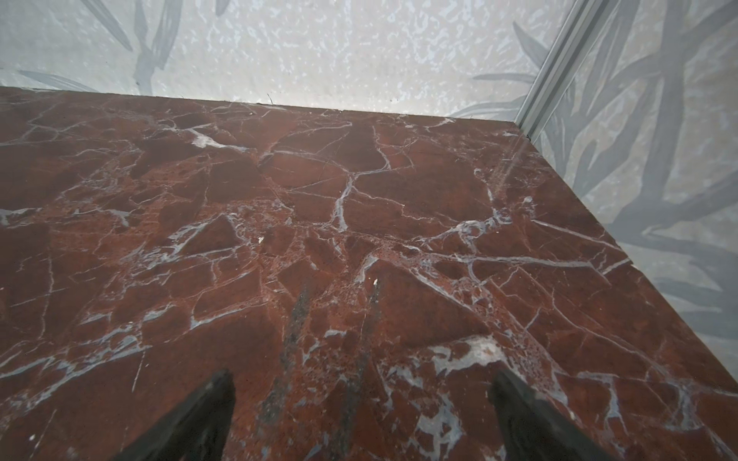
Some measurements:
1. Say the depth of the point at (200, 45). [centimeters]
35.8 cm
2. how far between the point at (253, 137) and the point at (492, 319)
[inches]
12.3 in
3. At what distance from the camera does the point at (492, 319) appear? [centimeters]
19.5 cm
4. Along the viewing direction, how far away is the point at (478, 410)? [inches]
6.1 in
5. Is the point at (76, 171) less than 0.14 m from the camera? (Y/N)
N
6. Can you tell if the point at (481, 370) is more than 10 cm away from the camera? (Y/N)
Y
